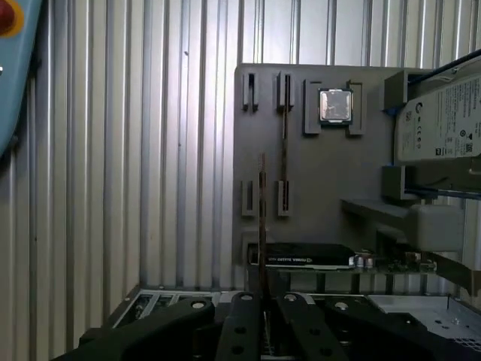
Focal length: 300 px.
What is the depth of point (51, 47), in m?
0.31
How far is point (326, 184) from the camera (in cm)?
31.8
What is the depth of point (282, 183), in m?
0.30
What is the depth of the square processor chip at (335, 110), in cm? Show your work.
Real size ≈ 3.6 cm
Opposite edges: (335, 89), (335, 124)
Size in the image = 124 - 89 = 35 px
Distance = focal length * real size / size in the image = 300 * 3.6 / 35 = 30.9 cm
